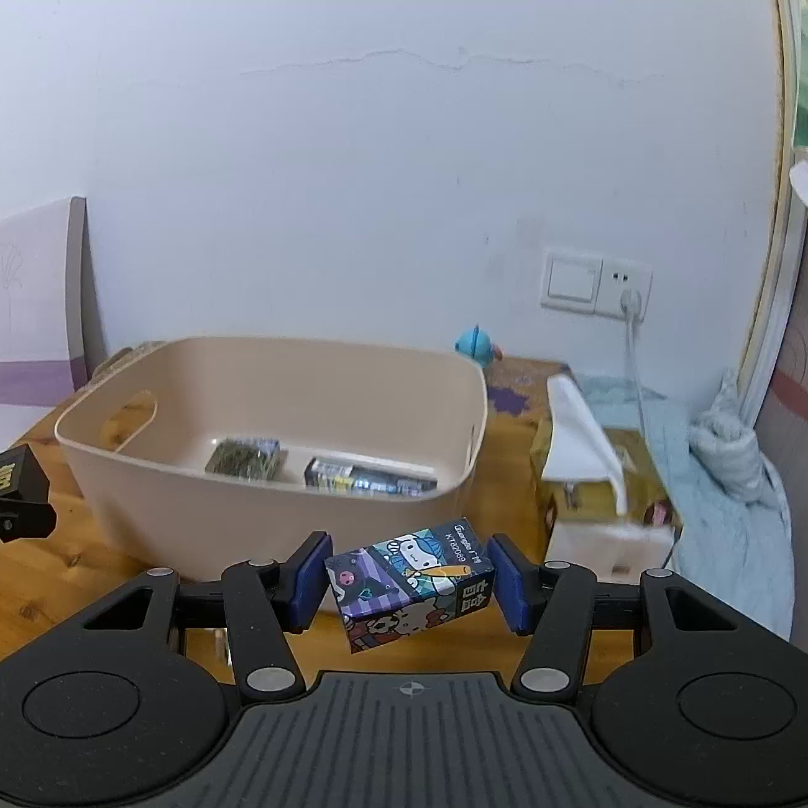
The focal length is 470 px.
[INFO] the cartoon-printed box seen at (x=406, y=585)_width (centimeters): 3
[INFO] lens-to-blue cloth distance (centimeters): 44
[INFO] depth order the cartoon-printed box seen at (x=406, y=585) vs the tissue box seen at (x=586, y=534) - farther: tissue box
